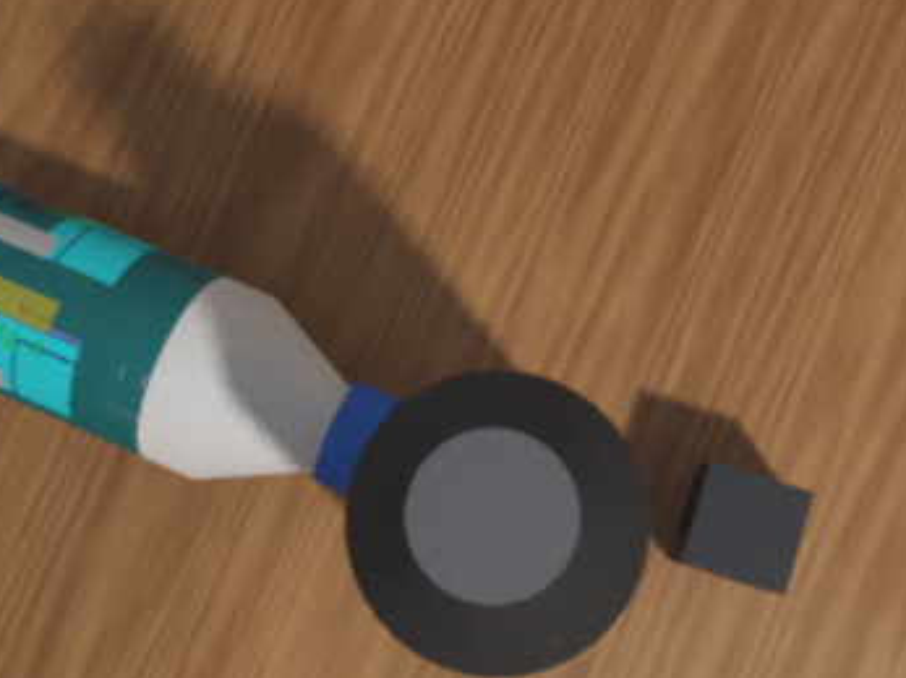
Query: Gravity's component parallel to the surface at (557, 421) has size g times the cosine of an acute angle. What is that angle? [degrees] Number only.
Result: 31
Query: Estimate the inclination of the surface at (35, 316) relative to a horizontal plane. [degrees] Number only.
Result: 9
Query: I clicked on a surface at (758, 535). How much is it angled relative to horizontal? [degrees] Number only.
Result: 0
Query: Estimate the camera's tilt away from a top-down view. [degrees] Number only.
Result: 10
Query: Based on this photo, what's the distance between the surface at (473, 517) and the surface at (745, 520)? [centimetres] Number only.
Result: 15
